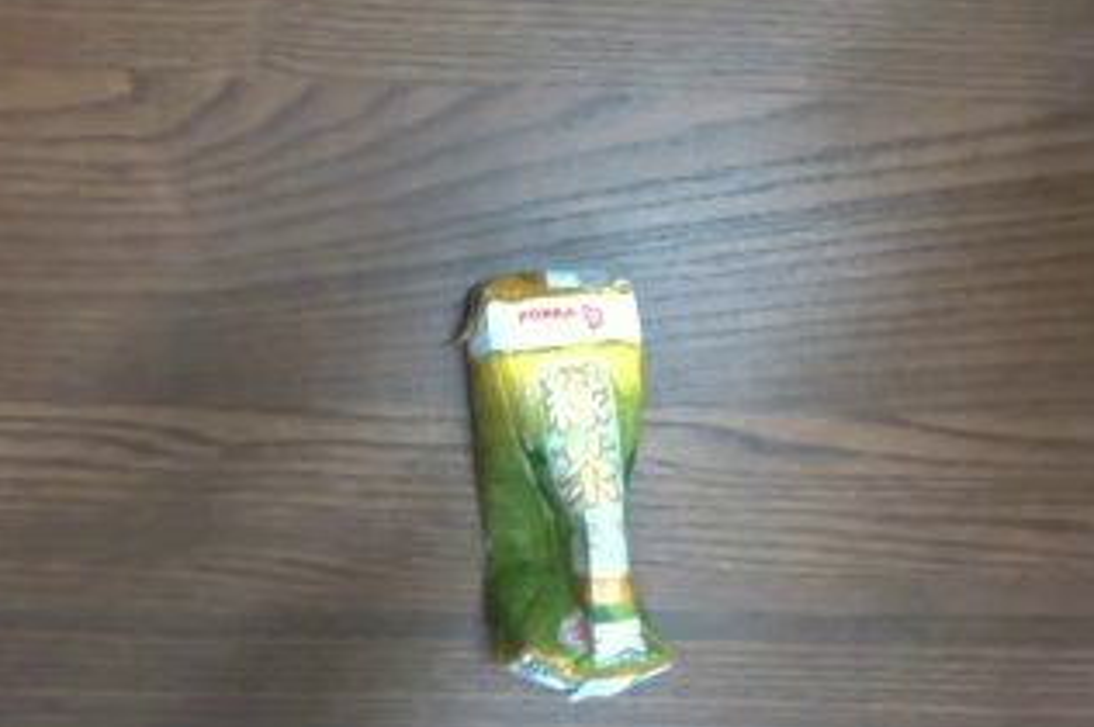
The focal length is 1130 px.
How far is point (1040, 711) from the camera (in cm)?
40.8
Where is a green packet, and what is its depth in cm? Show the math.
Position in the image: (559, 351)
Opposite edges: (547, 275), (584, 696)
Size in the image = √((584 - 547)² + (696 - 275)²) = 423 px
Actual size ≈ 13.7 cm
Depth = focal length × actual size / size in the image = 1130 × 13.7 / 423 = 36.6 cm
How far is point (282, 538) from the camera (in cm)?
39.7
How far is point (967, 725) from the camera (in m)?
0.41
